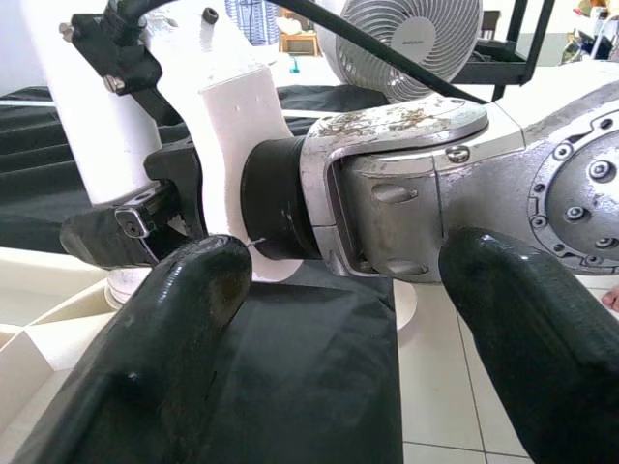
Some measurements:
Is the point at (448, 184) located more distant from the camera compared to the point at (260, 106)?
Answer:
Nope
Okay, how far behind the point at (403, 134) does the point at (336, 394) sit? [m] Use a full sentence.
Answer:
Subtracting the depth of the point at (403, 134) from that of the point at (336, 394) gives 0.136 metres.
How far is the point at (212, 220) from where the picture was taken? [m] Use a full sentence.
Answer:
The range from the camera to the point at (212, 220) is 0.125 metres.
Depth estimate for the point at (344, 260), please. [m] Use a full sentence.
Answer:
The distance from the camera to the point at (344, 260) comes out to 0.121 metres.
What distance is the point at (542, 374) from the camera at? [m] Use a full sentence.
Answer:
From the viewpoint of this photo, the point at (542, 374) is 0.063 metres away.
